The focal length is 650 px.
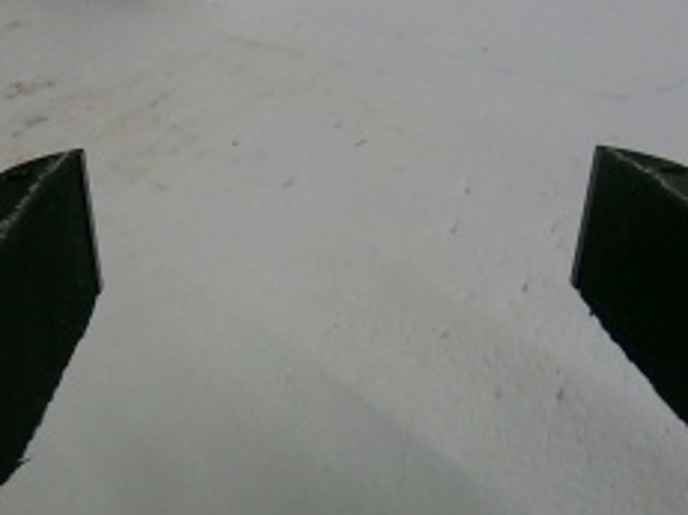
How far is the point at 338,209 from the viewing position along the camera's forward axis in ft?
0.653

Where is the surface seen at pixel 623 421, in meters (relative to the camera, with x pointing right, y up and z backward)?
(0.059, -0.035, -0.146)

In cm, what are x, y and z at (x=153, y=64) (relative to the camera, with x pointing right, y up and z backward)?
(-8.4, 8.5, -27.4)

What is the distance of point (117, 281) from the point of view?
0.178m

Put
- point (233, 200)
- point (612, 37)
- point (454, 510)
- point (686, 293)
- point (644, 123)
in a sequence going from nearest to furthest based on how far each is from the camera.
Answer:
point (686, 293)
point (454, 510)
point (233, 200)
point (644, 123)
point (612, 37)

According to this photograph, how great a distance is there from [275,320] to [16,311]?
0.091 m

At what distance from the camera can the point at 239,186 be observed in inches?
8.23

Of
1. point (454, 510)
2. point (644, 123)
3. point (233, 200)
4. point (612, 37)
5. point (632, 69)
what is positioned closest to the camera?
point (454, 510)

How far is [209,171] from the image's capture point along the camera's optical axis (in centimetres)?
21.5

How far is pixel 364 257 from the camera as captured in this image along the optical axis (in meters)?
0.183

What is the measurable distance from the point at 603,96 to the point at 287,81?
0.391ft

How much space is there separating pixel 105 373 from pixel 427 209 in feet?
0.338

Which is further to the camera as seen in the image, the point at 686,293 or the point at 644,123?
the point at 644,123

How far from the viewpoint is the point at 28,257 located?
8.3 cm

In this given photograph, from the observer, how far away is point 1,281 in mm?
76

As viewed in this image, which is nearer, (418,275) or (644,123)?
(418,275)

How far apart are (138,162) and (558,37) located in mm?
186

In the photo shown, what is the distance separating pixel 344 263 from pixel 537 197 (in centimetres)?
6.4

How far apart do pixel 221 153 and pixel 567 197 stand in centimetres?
11.3

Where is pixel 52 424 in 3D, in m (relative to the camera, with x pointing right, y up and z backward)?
(-0.067, -0.038, -0.144)

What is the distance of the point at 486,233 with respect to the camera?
19.0 cm

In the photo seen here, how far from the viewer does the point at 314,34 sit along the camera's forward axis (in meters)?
0.293

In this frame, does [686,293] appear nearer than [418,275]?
Yes
